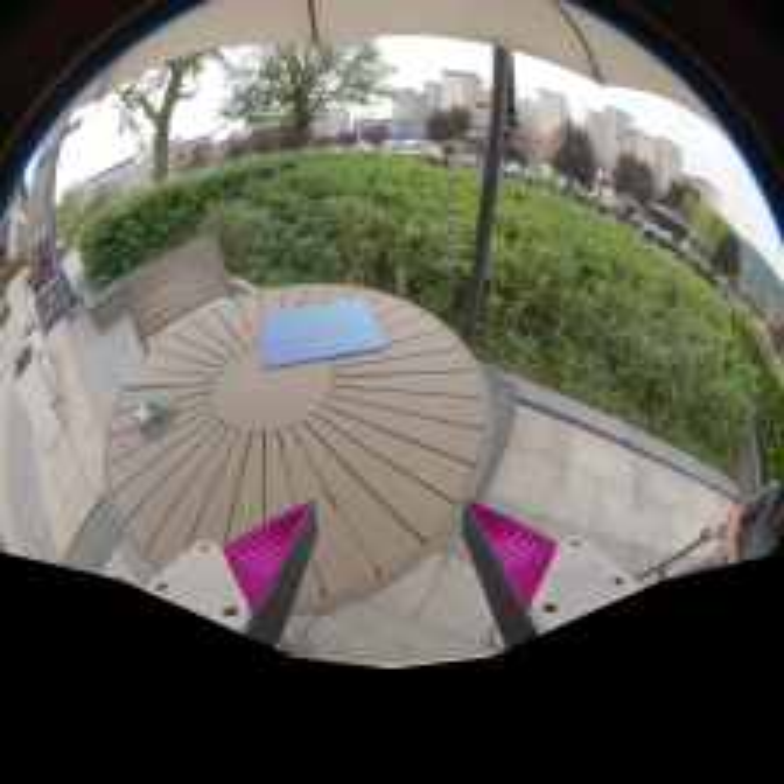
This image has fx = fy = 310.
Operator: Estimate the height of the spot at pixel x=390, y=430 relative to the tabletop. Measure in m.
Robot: about 0.000m
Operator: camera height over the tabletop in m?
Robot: about 0.392m
